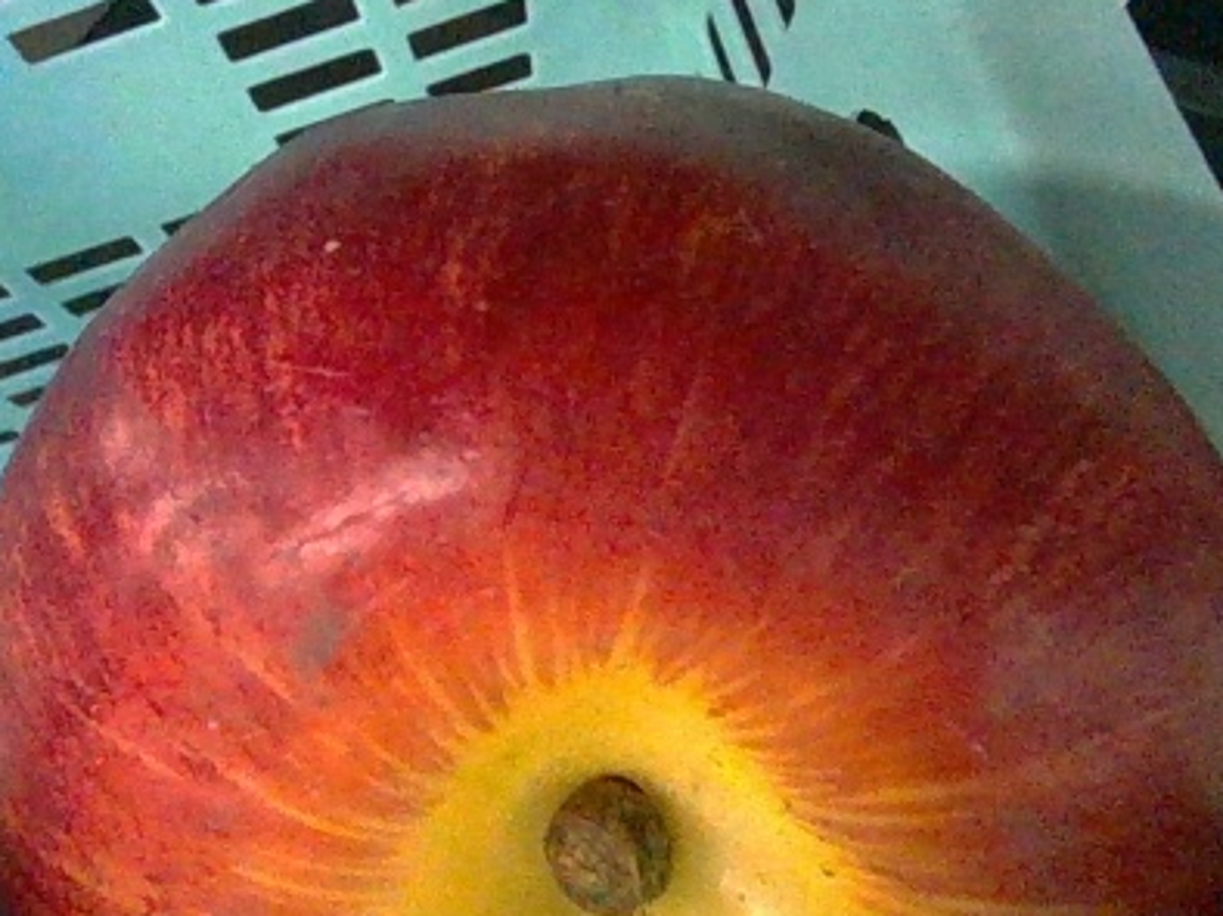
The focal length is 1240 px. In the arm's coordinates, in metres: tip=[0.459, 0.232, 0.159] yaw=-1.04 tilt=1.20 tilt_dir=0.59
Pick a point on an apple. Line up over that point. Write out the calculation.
Apple: at (625, 634)
Where the gripper would land: (566, 677)
Gap right in the picture ≈ 0.005 m
Gap up in the picture ≈ -0.016 m (measured in the arm's xy plane; from this camera angle, the point appears above the landing spot)
Picture right, in the arm's axes = (cos(yaw), sin(yaw)) = (cos(-1.04), sin(-1.04)) = (0.506, -0.862)
Picture up, in the arm's axes = (-sin(yaw), cos(yaw)) = (0.862, 0.506)
Move = gap right × picture right + gap up × picture up = 0.005 × (0.506, -0.862) + (-0.016) × (0.862, 0.506) = (-0.011, -0.012) m
Target = tip + move = (0.459, 0.232) + (-0.011, -0.012) = (0.448, 0.220) m
Length of the move = √((-0.011)² + (-0.012)²) = 0.016 m
Lined up before moving (within 0.02 m)? 0.016 < 0.02, so yes
